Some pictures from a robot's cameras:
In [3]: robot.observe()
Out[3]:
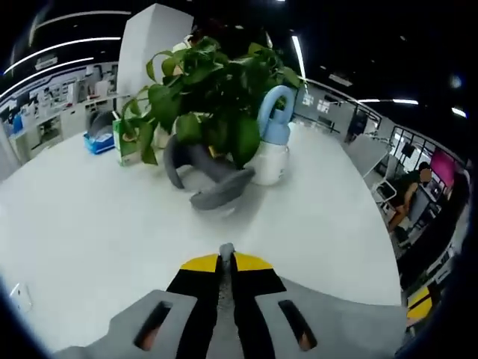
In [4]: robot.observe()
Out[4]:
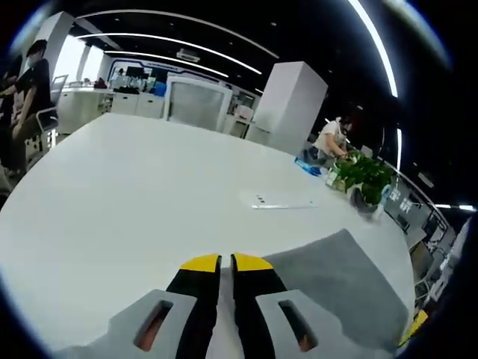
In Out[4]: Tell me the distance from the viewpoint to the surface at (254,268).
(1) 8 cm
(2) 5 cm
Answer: (1) 8 cm
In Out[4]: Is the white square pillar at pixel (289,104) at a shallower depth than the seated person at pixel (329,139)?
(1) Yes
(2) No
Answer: (2) No
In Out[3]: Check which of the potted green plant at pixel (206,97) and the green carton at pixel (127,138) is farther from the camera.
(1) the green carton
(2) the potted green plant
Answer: (1) the green carton
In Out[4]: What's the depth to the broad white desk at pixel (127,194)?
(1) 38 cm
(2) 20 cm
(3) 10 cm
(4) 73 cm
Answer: (2) 20 cm
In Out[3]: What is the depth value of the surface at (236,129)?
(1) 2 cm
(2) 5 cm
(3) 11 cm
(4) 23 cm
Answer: (4) 23 cm
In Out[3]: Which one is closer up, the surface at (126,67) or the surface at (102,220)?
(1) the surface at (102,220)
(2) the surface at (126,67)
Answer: (1) the surface at (102,220)
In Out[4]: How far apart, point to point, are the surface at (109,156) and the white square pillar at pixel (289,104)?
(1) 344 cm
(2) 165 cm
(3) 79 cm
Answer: (1) 344 cm
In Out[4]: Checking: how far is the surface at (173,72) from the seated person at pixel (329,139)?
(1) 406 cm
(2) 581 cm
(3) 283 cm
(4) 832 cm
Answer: (2) 581 cm
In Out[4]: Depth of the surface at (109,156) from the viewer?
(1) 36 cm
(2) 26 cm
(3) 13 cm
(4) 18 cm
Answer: (2) 26 cm
